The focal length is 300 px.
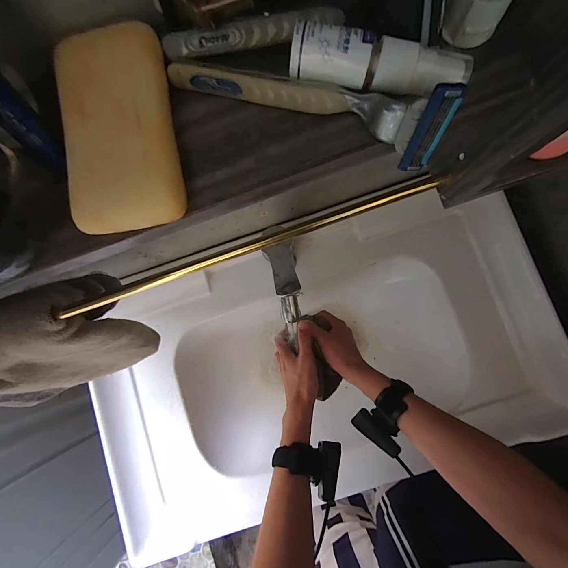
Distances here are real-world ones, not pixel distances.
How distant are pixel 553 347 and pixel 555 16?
0.55 m

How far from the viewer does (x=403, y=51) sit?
0.418ft

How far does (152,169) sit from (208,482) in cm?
59.3

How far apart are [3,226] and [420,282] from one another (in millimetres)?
596

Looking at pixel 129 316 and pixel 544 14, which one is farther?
pixel 129 316

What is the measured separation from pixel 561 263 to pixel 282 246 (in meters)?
0.51

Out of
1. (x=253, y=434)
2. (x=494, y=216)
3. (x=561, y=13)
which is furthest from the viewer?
(x=253, y=434)

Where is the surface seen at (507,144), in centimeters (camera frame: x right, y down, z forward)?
(12.6, -7.9, 16.8)

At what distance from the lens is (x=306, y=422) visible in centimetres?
41.8

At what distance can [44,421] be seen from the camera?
69.4 centimetres

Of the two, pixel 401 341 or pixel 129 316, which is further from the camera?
pixel 401 341

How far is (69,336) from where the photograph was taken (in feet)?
0.85

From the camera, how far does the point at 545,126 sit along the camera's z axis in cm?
14.5

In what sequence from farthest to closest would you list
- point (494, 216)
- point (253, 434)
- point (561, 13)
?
1. point (253, 434)
2. point (494, 216)
3. point (561, 13)

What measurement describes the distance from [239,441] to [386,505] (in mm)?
293

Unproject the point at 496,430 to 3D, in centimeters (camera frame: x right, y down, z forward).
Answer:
(36.3, 25.0, 50.8)

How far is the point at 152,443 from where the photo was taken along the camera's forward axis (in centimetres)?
55.5

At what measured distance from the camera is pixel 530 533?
0.891 ft

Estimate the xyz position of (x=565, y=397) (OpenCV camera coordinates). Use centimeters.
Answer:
(45.6, 18.3, 48.3)

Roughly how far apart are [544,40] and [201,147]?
16.1 cm

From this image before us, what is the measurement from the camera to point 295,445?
1.279ft

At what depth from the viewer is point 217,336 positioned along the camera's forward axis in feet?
2.01
